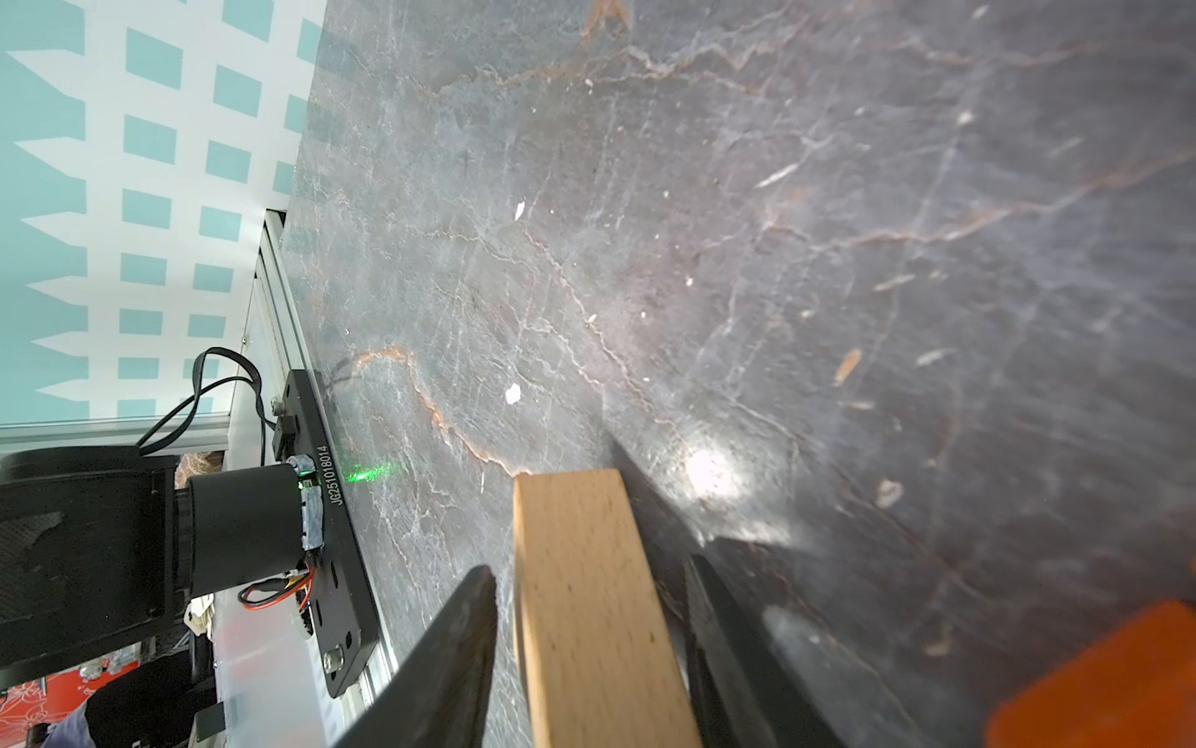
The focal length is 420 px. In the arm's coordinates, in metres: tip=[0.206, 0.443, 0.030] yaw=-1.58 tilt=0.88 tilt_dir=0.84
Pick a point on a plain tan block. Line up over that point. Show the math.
Plain tan block: at (595, 602)
Going straight down, the gripper lands at: (590, 601)
Offset right in the image ≈ 0.013 m
Offset up in the image ≈ 0.007 m
Image right, in the arm's axes = (cos(yaw), sin(yaw)) = (cos(-1.58), sin(-1.58)) = (-0.009, -1.000)
Image up, in the arm's axes = (-sin(yaw), cos(yaw)) = (1.000, -0.009)
Move = offset right * image right + offset up * image up = 0.013 * (-0.009, -1.000) + 0.007 * (1.000, -0.009) = (0.007, -0.013) m
Target = tip + move = (0.206, 0.443) + (0.007, -0.013) = (0.213, 0.430) m
Distance to move = sqrt(0.007^2 + (-0.013)^2) = 0.015 m
Lined up before moving (within 0.02 m)? 0.015 < 0.02, so yes
